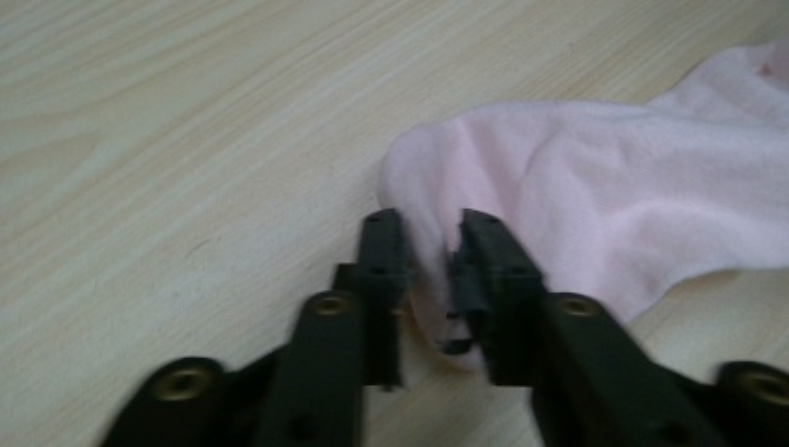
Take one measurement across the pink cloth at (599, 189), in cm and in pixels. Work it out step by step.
Actual size ~ 6.4 cm
Edge pixels: (580, 103), (630, 319)
Apparent size = sqrt((630 - 580)**2 + (319 - 103)**2) = 222 px
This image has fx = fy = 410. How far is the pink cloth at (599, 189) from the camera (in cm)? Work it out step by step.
Distance from the camera = focal length * actual size / apparent size = 410 * 6.4 / 222 = 11.8 cm
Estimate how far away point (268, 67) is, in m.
0.154
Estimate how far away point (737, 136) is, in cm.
10.8
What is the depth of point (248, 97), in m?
0.149
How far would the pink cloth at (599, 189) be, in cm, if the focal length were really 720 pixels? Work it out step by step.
Distance from the camera = focal length * actual size / apparent size = 720 * 6.4 / 222 = 20.8 cm
